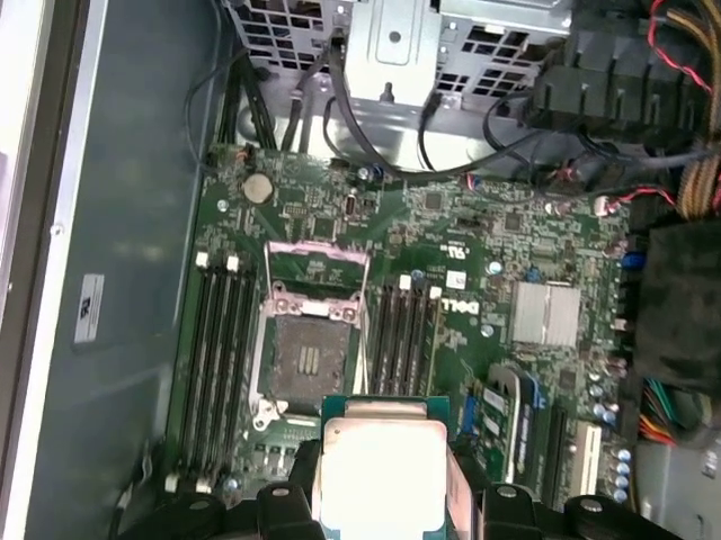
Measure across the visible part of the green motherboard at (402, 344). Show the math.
Real span: about 30.7 cm
Edges: (182, 319), (621, 369)
Span in the image = sqrt((621 - 182)^2 + (369 - 319)^2) = 442 px
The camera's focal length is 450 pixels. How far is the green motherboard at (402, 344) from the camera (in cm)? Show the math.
Depth = focal length * real span / span in the image = 450 * 30.7 / 442 = 31.3 cm
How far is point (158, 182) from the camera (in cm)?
25.2
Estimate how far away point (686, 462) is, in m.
0.27
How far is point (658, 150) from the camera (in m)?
0.29
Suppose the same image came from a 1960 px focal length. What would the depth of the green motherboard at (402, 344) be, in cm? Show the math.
Depth = focal length * real span / span in the image = 1960 * 30.7 / 442 = 136.1 cm
